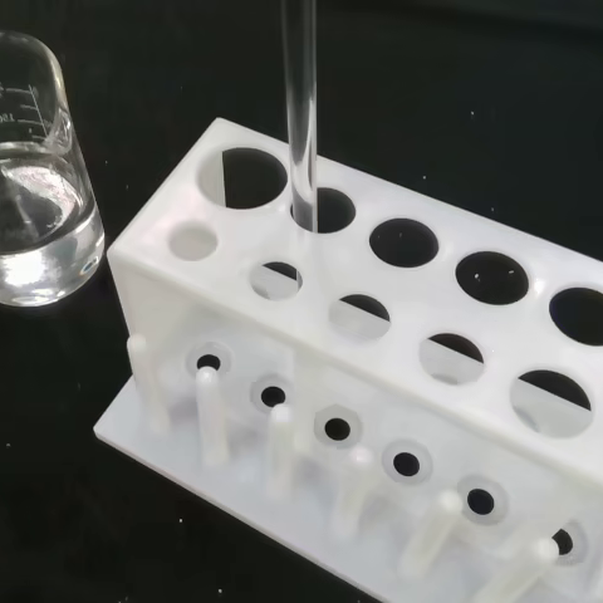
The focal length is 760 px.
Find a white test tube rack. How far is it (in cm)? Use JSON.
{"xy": [403, 377], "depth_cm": 21.5}
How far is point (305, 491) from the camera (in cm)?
28.5
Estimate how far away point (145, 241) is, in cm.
24.7
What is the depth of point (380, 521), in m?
0.28
